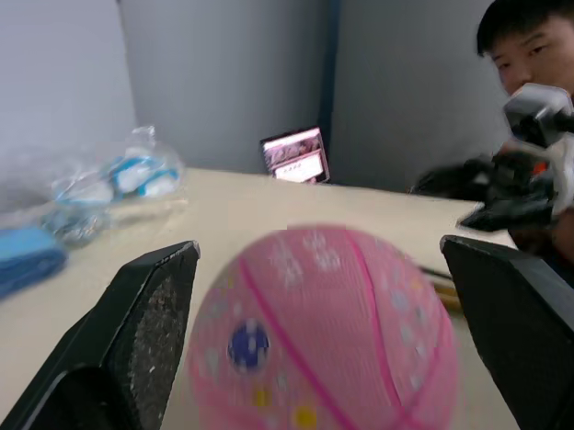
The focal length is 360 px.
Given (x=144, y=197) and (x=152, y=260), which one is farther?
(x=144, y=197)

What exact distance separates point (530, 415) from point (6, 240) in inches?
21.58

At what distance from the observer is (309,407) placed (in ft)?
0.464

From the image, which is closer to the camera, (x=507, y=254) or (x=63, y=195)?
(x=507, y=254)

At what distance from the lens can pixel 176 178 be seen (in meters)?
0.676

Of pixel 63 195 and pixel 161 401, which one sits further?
pixel 63 195

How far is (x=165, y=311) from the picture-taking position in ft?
0.247

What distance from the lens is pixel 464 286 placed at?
90 mm

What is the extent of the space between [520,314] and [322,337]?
9.3 cm

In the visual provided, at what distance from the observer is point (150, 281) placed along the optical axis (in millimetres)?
70

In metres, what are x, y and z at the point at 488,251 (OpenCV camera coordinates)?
(0.048, 0.009, 0.083)

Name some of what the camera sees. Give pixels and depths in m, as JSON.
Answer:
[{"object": "person", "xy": [534, 50], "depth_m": 0.592}]

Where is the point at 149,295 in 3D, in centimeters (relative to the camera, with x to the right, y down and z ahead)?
(-2.7, 1.6, 6.8)

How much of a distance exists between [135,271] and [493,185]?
0.344 meters

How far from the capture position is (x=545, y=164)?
0.305 m

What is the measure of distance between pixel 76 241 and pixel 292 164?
64.7 centimetres

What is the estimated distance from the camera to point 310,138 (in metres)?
1.086

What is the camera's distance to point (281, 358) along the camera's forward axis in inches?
5.83
